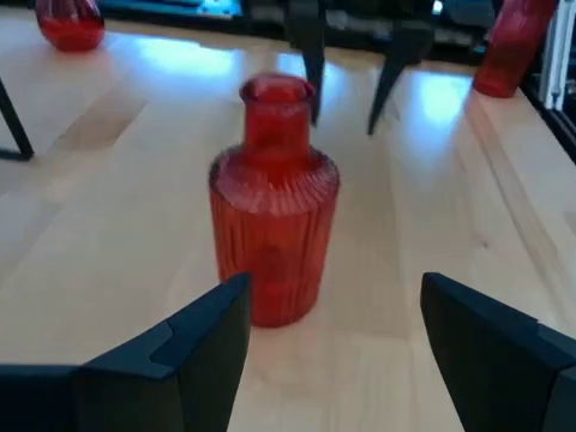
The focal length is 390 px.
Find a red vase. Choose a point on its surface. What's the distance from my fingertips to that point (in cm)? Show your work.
Where the fingertips would meet: at (336, 287), depth ≈ 11.0 cm
Red vase: at (274, 178), depth ≈ 15.9 cm
Forward = object depth - fingertip depth = 15.9 - 11.0 = 4.9 cm
Right of the fingertips ≈ -2.1 cm
Down from the fingertips ≈ -3.6 cm
Distance = √(forward² + right² + down²) = √(4.9² + (-2.1)² + (-3.6)²) = 6.4 cm
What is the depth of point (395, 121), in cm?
39.5
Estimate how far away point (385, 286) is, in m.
0.243
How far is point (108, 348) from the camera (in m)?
0.197
